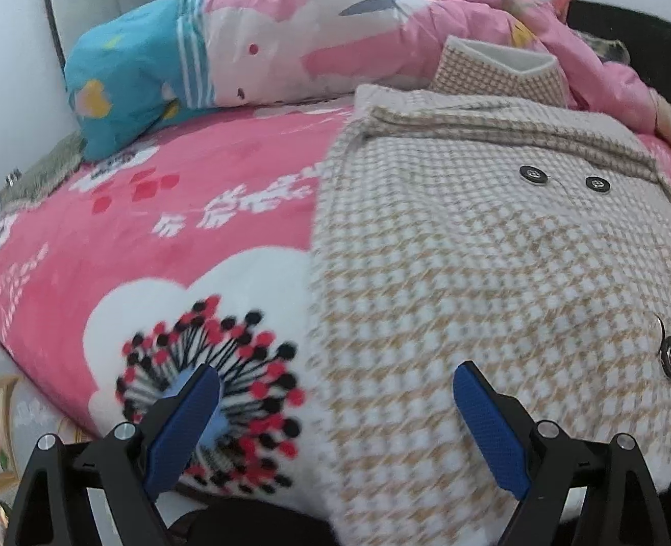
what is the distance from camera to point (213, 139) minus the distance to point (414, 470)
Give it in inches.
about 13.4 inches
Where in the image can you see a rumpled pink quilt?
(315, 40)
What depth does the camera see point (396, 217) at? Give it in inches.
about 7.4 inches
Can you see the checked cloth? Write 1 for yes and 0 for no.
1
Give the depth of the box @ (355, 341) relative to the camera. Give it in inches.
I can't tell, because I don't see any box.
